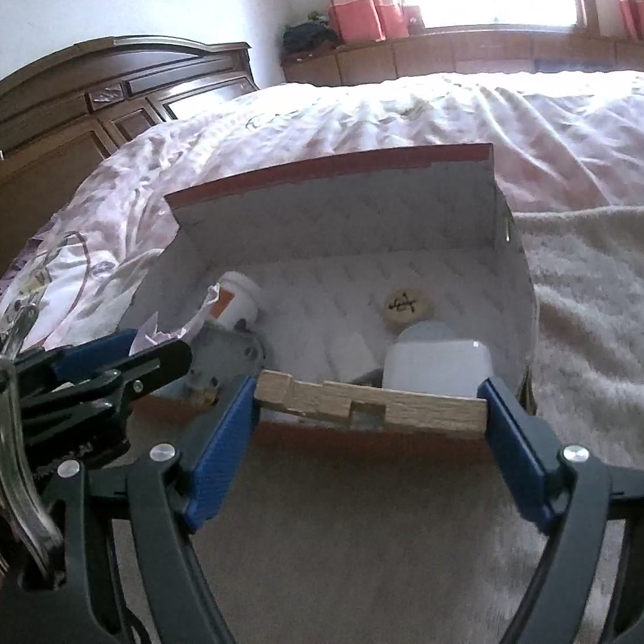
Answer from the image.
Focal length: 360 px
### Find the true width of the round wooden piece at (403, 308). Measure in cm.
roughly 3.2 centimeters

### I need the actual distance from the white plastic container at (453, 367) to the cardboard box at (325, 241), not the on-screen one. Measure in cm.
Roughly 16.5 centimeters in a straight line.

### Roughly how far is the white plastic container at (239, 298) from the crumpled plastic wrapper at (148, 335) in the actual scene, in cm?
Best guess: 7.5 centimeters.

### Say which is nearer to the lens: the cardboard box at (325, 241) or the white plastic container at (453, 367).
The white plastic container is in front.

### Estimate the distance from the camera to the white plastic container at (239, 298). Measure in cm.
23.5 centimeters or so.

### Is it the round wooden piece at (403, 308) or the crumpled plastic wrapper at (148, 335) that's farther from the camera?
The round wooden piece is farther.

